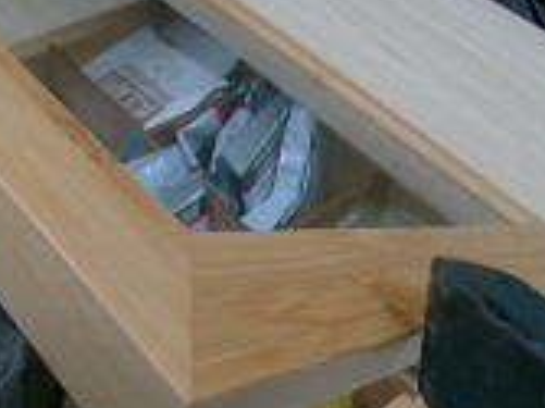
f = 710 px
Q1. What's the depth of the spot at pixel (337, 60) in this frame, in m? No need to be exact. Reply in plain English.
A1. Judging by eye, the spot at pixel (337, 60) is 0.47 m from the camera.

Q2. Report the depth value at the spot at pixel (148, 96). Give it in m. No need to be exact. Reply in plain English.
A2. The estimated depth of the spot at pixel (148, 96) from the camera is 0.30 m.

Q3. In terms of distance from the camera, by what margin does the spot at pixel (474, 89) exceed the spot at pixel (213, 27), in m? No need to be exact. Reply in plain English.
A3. With the spot at pixel (213, 27) set to zero depth, the spot at pixel (474, 89) sits at 0.13 m.

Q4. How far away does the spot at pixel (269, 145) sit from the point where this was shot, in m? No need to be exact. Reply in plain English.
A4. In this image, the depth of the spot at pixel (269, 145) is roughly 0.28 m.

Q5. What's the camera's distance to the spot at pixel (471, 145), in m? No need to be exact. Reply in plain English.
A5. In this image, the depth of the spot at pixel (471, 145) is roughly 0.43 m.

